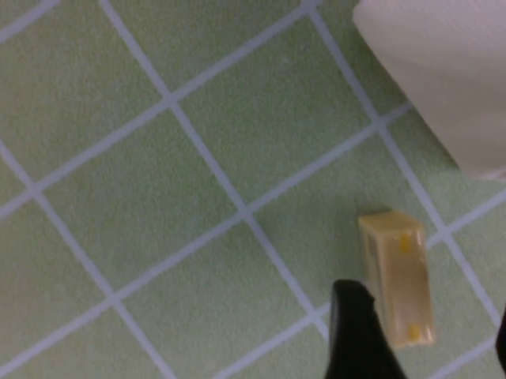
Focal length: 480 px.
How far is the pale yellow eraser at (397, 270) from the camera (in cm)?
14.6
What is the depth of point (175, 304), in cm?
16.5
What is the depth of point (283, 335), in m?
0.17
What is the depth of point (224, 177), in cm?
15.7
